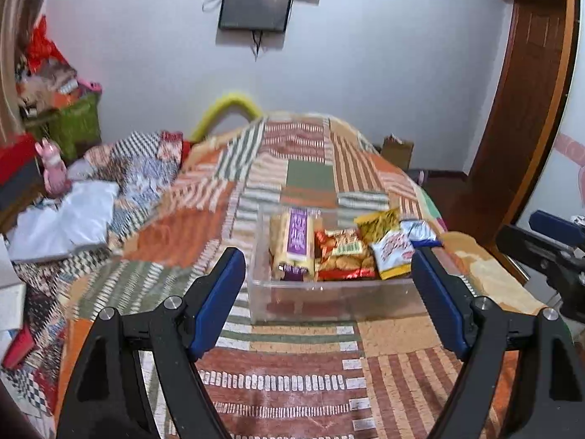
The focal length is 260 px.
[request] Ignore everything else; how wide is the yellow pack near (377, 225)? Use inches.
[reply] It measures about 1.3 inches.
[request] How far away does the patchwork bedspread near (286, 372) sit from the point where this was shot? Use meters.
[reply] Approximately 0.206 meters.
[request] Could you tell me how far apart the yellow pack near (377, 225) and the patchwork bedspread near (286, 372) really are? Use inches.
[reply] Estimated: 7.6 inches.
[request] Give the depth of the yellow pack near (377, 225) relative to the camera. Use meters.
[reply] It's roughly 0.290 meters from the lens.
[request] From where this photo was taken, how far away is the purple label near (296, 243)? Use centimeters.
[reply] It's about 28.2 centimeters away.
